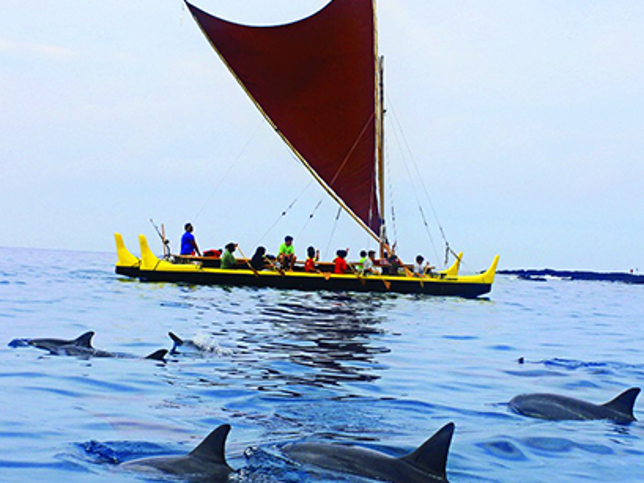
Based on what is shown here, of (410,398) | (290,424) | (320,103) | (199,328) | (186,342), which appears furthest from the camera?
(320,103)

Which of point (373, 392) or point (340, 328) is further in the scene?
point (340, 328)

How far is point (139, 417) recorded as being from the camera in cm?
821

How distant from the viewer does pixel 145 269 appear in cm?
3453

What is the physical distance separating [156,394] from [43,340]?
4.05 meters

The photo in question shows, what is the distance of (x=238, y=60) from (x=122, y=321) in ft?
73.4

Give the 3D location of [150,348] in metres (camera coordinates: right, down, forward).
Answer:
(-2.63, 1.64, 14.04)

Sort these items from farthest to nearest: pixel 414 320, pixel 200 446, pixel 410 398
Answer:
pixel 414 320
pixel 410 398
pixel 200 446

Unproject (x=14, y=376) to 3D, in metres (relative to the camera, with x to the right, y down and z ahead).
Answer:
(-3.44, 1.52, 10.26)

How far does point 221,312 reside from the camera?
21.5 m

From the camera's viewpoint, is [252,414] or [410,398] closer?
[252,414]

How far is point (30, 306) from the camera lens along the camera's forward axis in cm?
2209

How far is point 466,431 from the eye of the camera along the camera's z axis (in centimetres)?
851

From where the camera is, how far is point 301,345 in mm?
15179

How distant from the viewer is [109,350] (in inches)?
525

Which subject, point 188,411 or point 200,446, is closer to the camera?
point 200,446

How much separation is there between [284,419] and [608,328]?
18309mm

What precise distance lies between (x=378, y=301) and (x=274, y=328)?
1165cm

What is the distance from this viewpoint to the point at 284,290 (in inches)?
1285

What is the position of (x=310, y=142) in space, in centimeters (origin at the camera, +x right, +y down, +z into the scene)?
(-45, -407, 3749)

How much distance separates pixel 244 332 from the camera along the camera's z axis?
55.2ft

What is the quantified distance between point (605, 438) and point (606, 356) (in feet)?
28.0

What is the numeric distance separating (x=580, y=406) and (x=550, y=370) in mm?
4152
